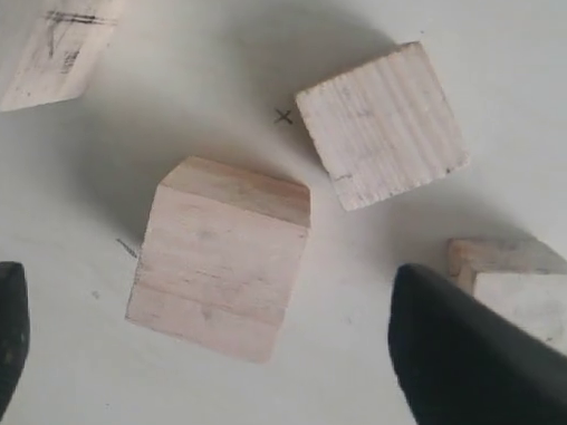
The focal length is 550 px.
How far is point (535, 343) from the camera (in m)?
0.08
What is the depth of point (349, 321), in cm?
26.9
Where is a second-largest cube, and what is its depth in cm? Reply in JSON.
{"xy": [222, 256], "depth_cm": 21.0}
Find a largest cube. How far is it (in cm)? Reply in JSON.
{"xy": [19, 3], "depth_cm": 19.3}
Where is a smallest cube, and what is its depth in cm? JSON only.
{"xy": [511, 289], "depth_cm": 21.6}
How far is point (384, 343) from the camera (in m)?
0.27
